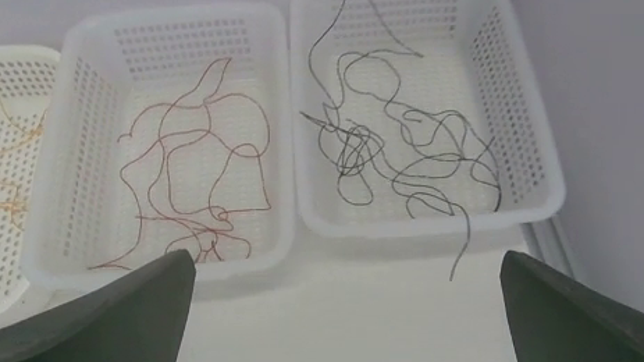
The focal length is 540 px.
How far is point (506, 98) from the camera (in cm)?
63.9
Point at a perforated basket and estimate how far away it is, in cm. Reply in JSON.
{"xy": [127, 191], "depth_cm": 66.2}
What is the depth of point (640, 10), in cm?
47.0
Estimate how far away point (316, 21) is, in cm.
69.6
